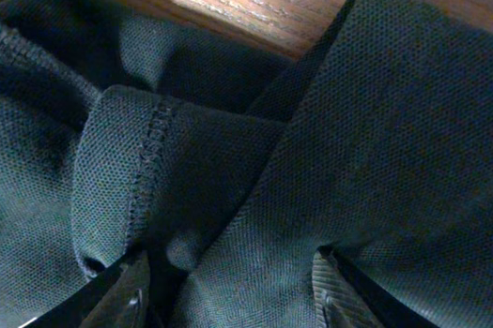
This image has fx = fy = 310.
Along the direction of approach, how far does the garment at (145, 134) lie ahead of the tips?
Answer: 0.9 centimeters
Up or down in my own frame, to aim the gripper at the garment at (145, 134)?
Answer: up
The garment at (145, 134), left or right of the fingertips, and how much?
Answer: 2.4 centimeters to the left
